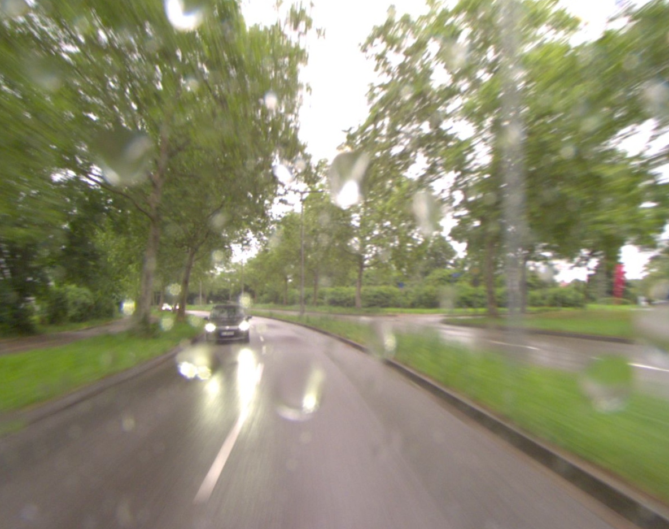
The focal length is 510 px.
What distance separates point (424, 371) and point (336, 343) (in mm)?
11440

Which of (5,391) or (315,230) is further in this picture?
(315,230)

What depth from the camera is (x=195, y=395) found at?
31.5 feet

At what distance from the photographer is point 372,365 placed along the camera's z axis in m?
13.5

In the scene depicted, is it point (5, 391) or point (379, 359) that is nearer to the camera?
point (5, 391)

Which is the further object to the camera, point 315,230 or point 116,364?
point 315,230

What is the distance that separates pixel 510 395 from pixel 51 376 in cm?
963

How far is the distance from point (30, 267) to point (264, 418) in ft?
67.6

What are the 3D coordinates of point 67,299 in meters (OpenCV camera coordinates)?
(-16.45, 2.19, 30.78)

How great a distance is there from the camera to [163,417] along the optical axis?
25.4ft

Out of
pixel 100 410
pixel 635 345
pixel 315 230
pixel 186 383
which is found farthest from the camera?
pixel 315 230

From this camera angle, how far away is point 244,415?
7.61 meters

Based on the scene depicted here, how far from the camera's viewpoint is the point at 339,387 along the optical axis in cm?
1020

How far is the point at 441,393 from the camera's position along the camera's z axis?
327 inches

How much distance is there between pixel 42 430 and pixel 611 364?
12.4m

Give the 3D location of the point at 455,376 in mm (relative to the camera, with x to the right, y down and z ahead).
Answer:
(1985, 1873, 8514)

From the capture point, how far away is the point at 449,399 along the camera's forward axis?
7772 mm

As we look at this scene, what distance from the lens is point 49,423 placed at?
7.58m

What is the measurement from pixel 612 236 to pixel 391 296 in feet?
175

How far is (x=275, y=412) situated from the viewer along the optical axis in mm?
7702

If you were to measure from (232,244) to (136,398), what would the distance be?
39469mm

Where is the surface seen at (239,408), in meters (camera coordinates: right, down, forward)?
(-1.58, 2.37, 8.22)

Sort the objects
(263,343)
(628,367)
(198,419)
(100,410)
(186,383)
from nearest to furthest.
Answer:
(198,419), (100,410), (186,383), (628,367), (263,343)
